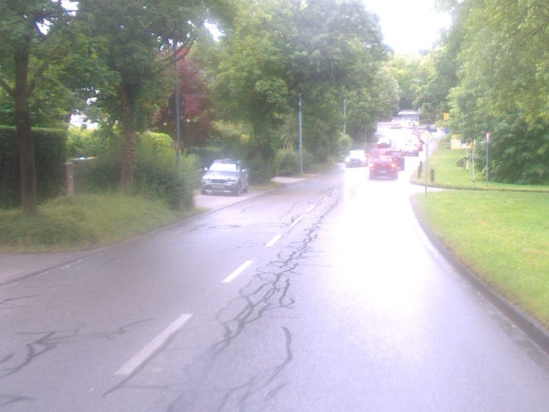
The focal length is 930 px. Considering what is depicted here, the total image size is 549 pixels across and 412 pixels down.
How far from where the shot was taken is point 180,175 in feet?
95.0

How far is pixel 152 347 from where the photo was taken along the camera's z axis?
8.43m

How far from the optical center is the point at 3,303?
12.5 meters

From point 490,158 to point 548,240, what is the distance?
41.3m

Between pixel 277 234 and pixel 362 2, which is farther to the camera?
pixel 362 2

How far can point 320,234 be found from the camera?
22.4 meters

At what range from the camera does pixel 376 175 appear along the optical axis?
195 feet

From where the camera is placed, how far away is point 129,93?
2765 cm

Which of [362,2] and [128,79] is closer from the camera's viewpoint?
[128,79]

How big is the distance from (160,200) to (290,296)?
16.7m

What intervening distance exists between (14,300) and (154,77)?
1566 centimetres

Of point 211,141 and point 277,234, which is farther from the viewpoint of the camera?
point 211,141

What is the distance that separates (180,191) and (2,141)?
5.27 metres

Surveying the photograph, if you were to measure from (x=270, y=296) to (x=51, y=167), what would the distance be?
66.6 feet

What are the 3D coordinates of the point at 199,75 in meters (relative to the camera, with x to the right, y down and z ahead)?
(-4.21, -7.02, 53.09)

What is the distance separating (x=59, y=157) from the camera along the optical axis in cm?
3129

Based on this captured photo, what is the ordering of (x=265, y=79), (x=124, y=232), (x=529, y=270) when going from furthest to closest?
(x=265, y=79) → (x=124, y=232) → (x=529, y=270)

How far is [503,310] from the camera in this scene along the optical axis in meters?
10.8

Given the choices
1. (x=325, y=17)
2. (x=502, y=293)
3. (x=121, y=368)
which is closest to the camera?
(x=121, y=368)

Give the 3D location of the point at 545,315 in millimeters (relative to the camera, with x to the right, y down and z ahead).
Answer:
(2710, 1047, 9184)

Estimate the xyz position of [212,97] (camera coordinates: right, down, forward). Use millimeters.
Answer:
(-3602, -6019, 54479)

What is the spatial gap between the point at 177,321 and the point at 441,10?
36.2 meters

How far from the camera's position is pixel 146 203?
26.5 meters
